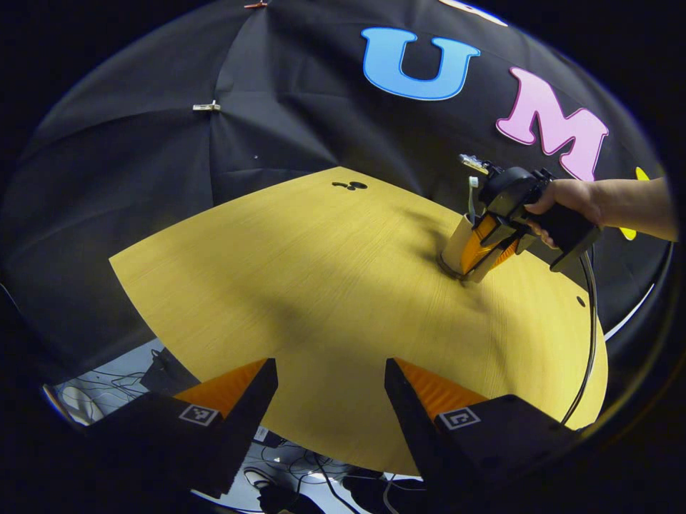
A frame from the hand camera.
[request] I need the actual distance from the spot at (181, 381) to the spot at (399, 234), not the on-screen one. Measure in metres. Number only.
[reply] 0.689
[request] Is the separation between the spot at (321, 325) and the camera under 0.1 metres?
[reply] no
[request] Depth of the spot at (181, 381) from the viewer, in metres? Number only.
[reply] 0.404
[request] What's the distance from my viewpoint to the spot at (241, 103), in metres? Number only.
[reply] 0.518
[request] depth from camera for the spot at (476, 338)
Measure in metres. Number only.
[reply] 0.274
